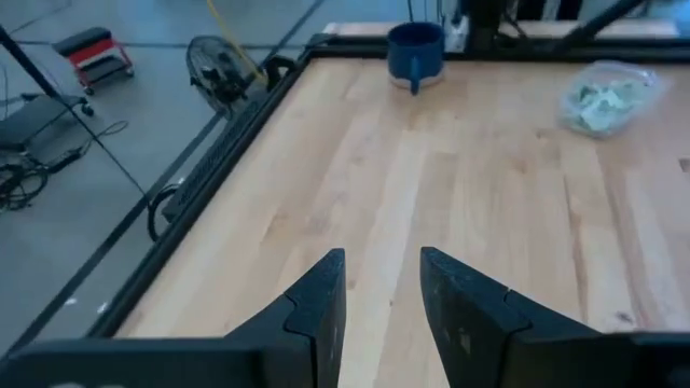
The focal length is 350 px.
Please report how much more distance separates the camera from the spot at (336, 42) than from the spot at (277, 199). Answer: 284 mm
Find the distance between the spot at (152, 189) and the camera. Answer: 1902 mm
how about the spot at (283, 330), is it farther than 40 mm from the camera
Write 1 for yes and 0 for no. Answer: 1
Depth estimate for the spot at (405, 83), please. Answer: 647 mm
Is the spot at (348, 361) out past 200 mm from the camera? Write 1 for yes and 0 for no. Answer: 1
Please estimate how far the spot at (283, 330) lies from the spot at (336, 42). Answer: 830 mm
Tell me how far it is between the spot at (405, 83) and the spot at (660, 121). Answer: 394 mm
